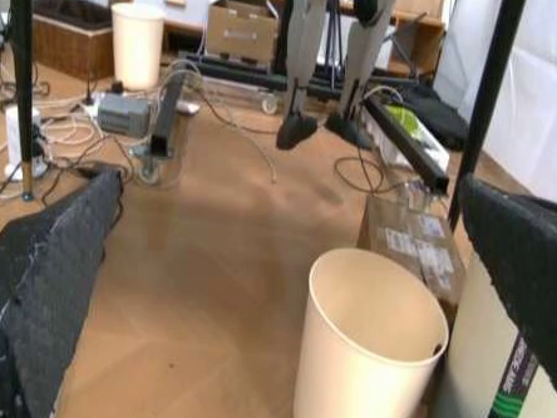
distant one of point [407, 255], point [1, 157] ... point [1, 157]
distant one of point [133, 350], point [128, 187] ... point [128, 187]
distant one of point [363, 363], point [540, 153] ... point [540, 153]
